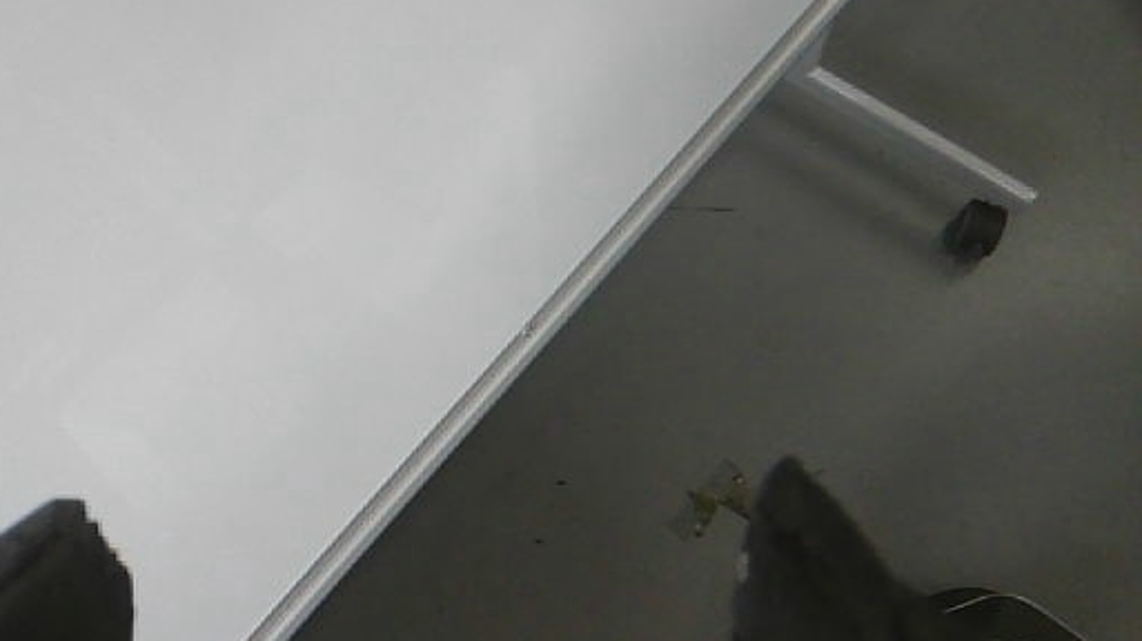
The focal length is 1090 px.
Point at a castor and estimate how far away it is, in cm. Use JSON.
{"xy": [980, 228], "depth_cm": 120.3}
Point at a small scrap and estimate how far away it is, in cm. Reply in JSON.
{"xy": [713, 499], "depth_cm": 115.8}
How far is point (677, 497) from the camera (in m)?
1.162
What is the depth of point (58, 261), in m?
0.367
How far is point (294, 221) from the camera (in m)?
0.420
